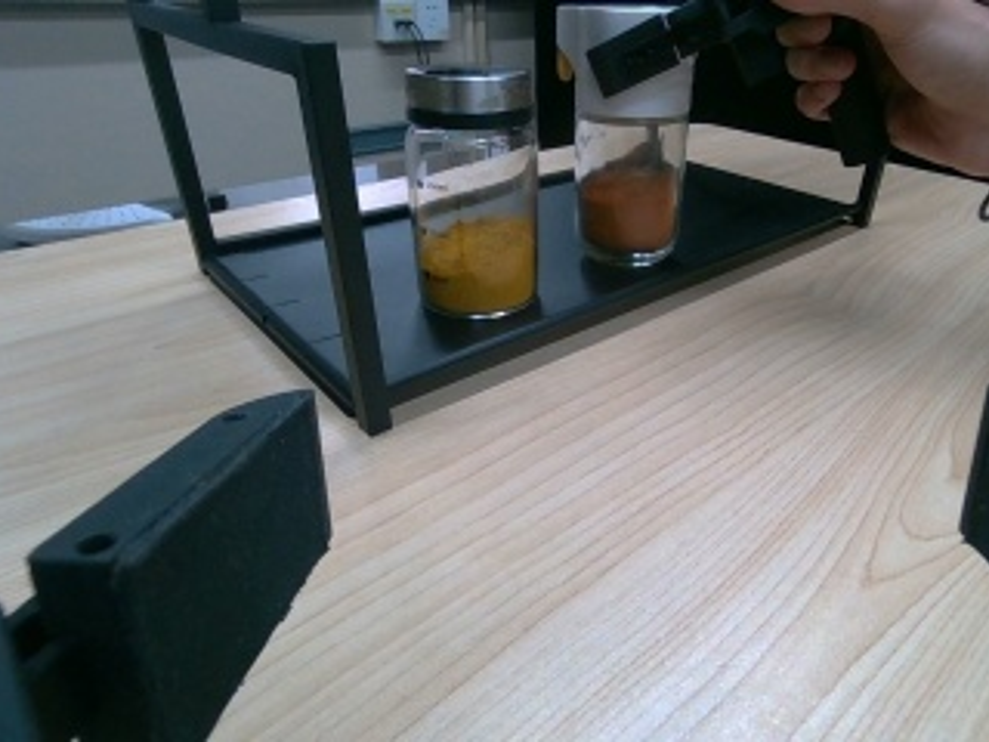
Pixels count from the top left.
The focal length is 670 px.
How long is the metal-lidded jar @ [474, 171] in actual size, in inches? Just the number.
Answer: 4.5
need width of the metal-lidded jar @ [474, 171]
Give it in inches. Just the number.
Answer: 2.4
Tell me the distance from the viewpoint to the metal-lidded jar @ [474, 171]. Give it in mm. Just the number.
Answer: 308
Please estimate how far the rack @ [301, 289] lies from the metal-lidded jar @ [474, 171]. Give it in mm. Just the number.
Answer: 127
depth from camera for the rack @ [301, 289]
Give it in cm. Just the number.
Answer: 36.6
